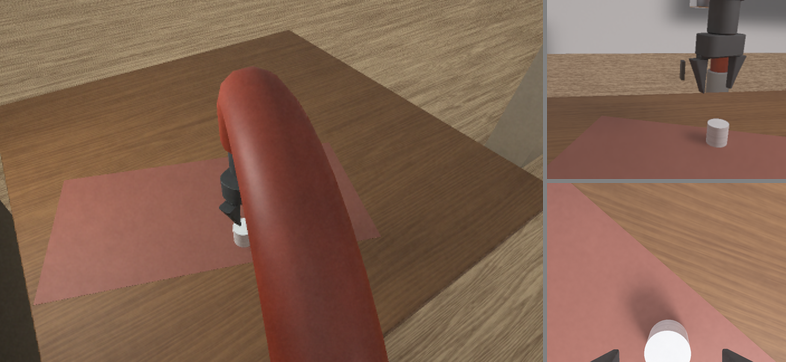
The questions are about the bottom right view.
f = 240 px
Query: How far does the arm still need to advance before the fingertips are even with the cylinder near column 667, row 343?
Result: The cylinder near column 667, row 343 lies ahead of the gripper tips, along the gripper axis, by 6.1 centimeters.
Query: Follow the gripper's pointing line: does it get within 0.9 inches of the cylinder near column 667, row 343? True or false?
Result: true
